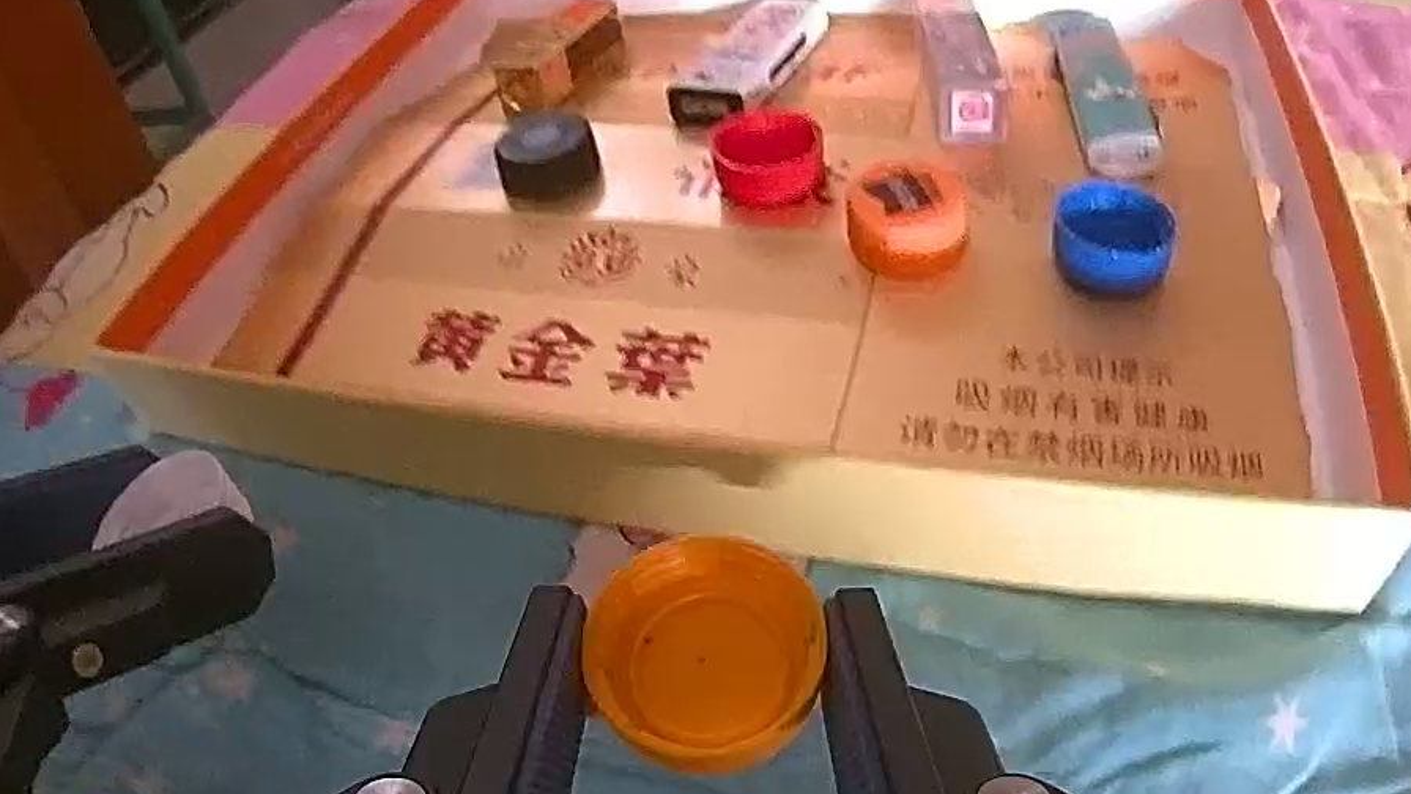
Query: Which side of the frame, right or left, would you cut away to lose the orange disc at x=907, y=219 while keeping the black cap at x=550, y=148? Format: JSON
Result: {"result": "right"}
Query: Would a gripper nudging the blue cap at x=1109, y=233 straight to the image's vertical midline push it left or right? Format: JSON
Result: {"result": "left"}
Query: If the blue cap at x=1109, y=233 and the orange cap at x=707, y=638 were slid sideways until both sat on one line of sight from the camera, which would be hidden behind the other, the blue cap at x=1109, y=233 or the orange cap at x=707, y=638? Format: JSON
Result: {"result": "the blue cap"}
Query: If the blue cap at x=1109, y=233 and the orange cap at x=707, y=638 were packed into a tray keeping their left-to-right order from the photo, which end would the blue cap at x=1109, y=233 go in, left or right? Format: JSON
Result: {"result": "right"}
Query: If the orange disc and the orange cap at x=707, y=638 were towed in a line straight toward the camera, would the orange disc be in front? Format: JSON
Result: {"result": "no"}
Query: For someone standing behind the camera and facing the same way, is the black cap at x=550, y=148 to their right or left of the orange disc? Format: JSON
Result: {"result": "left"}
